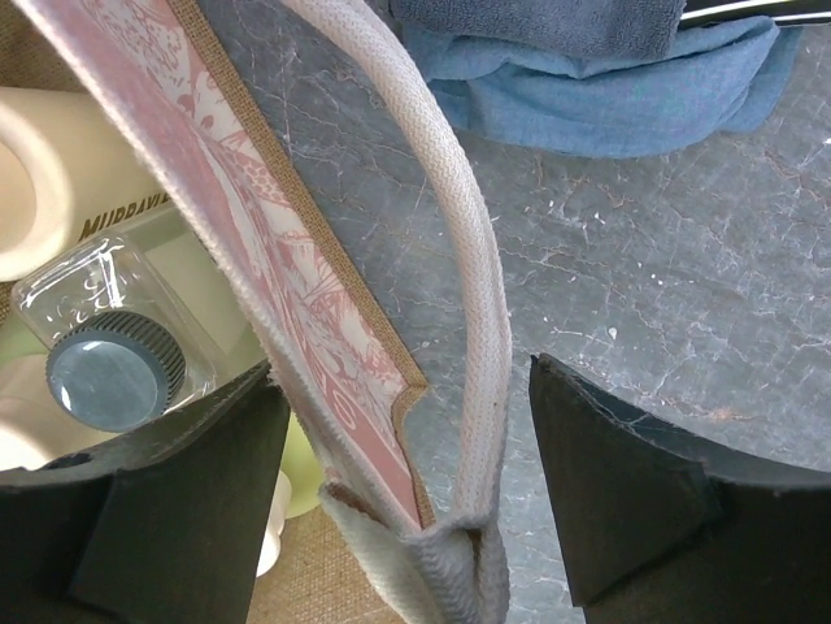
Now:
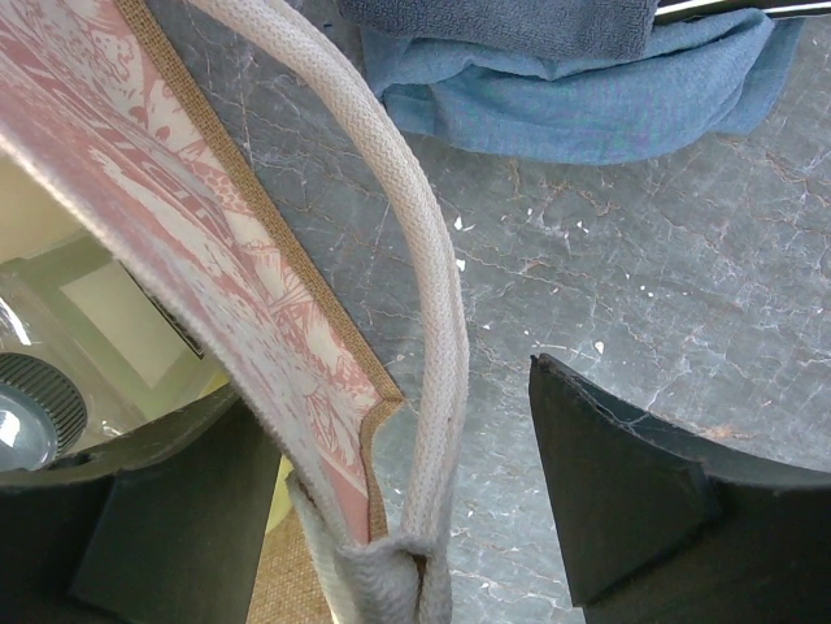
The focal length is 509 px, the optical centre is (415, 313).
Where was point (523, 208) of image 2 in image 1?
[546, 200]
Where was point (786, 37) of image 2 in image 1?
[786, 44]
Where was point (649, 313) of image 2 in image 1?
[659, 301]
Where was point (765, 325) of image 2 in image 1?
[763, 311]
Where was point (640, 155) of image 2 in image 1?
[658, 149]
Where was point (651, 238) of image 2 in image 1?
[661, 229]
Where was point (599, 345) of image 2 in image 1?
[612, 331]
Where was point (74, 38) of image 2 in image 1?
[129, 26]
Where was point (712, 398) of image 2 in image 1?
[714, 381]
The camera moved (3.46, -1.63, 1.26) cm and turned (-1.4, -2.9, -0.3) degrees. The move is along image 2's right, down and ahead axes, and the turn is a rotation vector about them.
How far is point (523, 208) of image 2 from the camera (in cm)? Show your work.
Same point in image 1: (546, 200)
Lens distortion: small
Corrected for the turn = (546, 200) rotated by (1.4, 2.9, 0.3) degrees = (575, 186)
Disparity in x = 575 - 523 = 52 px
Pixels from centre = 575 - 415 = 160 px
Depth = (focal length · move right - pixels from centre · move ahead) / disparity = (509 · 3.46 - 160 · 1.26) / 52 = (1761.14 - 201.6) / 52 = 1559.54 / 52 = 30.0 cm
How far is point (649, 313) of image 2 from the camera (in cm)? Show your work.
Same point in image 1: (659, 301)
Lens distortion: small
Corrected for the turn = (659, 301) rotated by (1.4, 2.9, 0.3) degrees = (692, 289)
Disparity in x = 692 - 649 = 43 px
Pixels from centre = 692 - 415 = 277 px
Depth = (focal length · move right - pixels from centre · move ahead) / disparity = (509 · 3.46 - 277 · 1.26) / 43 = (1761.14 - 349.02) / 43 = 1412.12 / 43 = 32.8 cm
